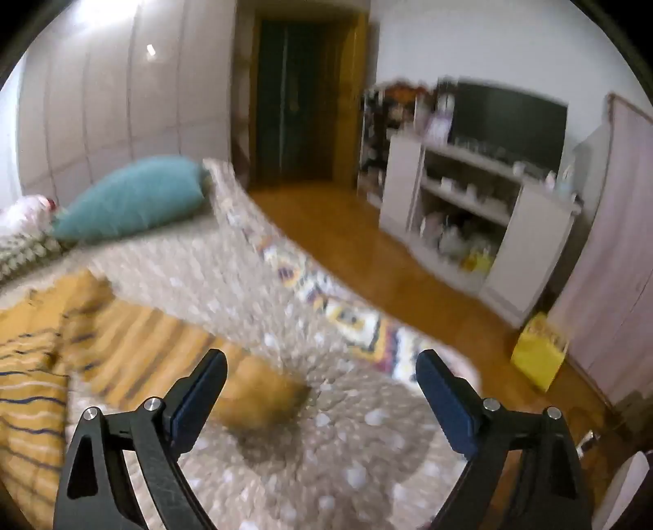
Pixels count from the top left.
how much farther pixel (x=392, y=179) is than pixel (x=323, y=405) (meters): 1.28
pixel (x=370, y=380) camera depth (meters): 0.22
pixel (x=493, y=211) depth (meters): 0.98
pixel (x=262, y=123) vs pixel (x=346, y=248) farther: pixel (x=262, y=123)
